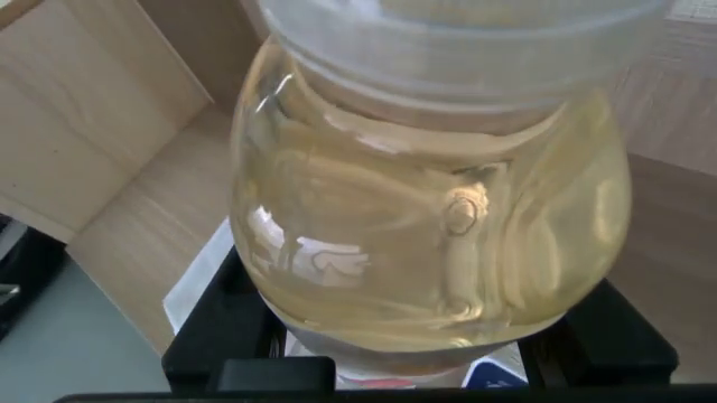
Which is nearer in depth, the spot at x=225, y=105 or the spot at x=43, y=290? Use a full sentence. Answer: Measured from the camera, the closer of the spot at x=225, y=105 and the spot at x=43, y=290 is the spot at x=225, y=105.
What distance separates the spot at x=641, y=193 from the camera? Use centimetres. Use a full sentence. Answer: The depth of the spot at x=641, y=193 is 40.5 cm.
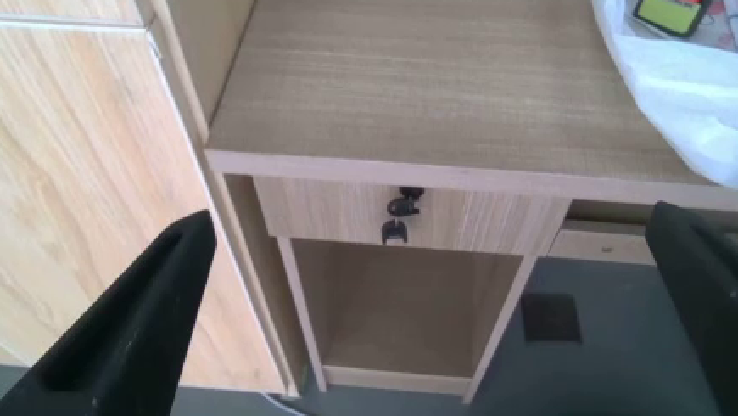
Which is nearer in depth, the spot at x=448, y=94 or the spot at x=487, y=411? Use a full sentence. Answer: Measured from the camera, the closer of the spot at x=448, y=94 and the spot at x=487, y=411 is the spot at x=448, y=94.
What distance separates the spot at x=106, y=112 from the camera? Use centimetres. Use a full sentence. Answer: The depth of the spot at x=106, y=112 is 45.5 cm.
